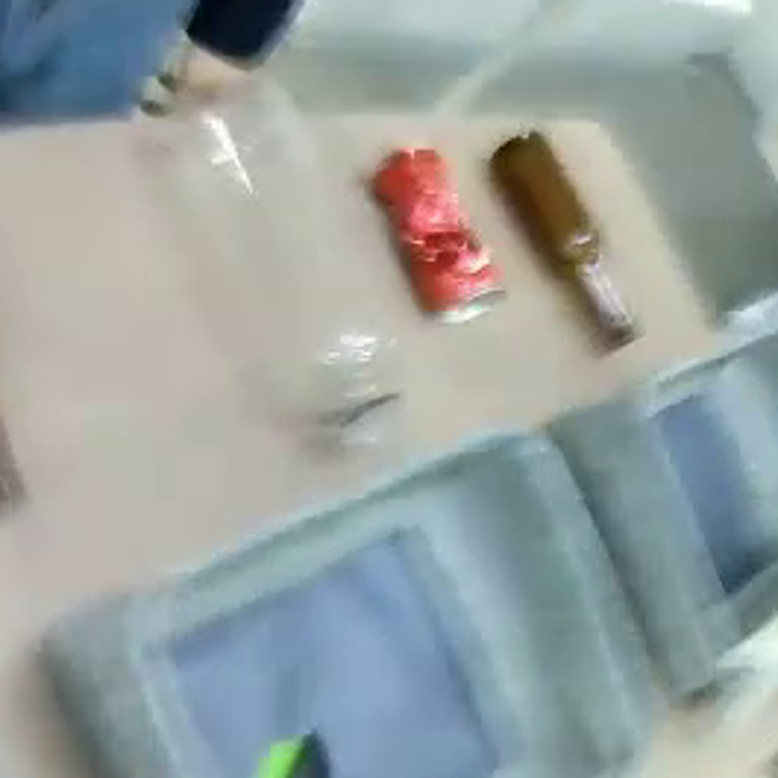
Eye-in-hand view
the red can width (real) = 2.3 inches
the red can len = 5.2 inches
